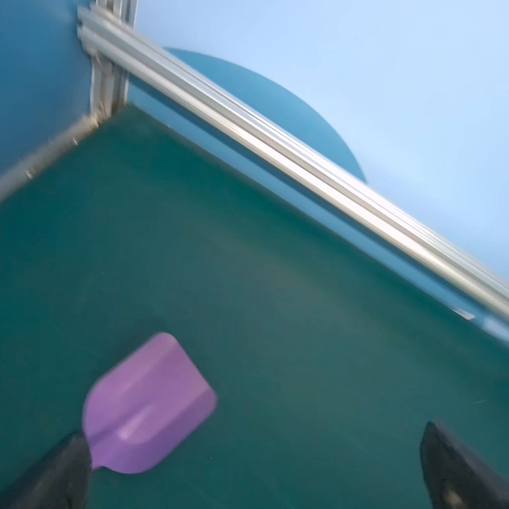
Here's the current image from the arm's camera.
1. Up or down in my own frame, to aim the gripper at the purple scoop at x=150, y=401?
Go down.
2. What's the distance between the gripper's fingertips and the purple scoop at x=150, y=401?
0.177 metres, roughly.
